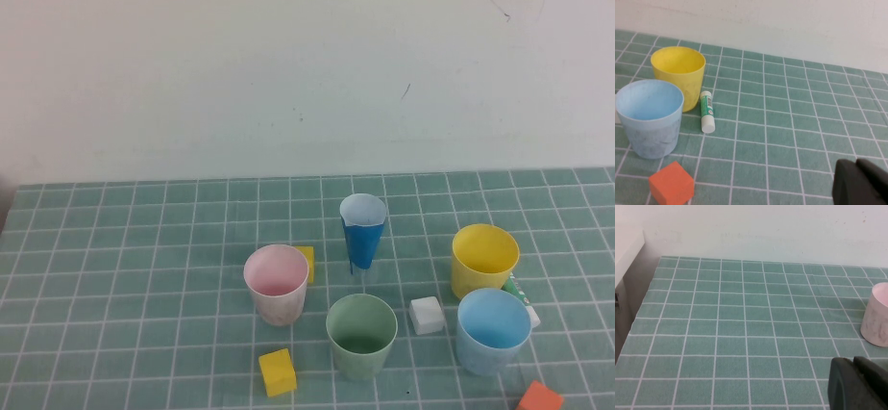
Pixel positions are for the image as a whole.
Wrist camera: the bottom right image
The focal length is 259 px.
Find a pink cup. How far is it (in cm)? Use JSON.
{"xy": [877, 317], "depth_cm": 42.7}
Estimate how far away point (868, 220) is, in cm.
60.5
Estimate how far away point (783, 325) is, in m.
0.470
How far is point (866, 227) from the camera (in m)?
0.615
